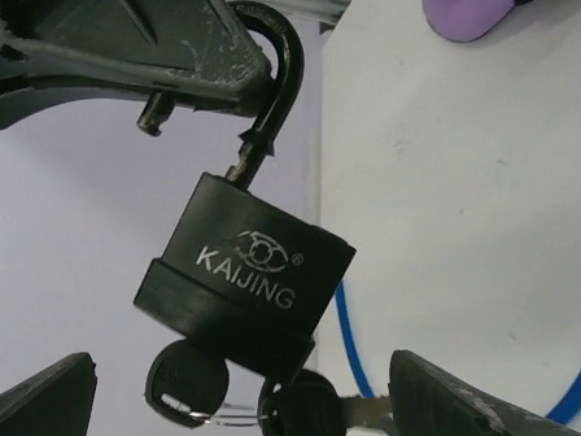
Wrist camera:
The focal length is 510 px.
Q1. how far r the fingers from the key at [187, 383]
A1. About 2.5 centimetres

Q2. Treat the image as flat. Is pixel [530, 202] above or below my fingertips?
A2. Above

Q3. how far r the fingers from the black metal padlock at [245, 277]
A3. About 2.4 centimetres

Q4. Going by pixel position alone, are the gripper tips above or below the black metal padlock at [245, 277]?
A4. Below

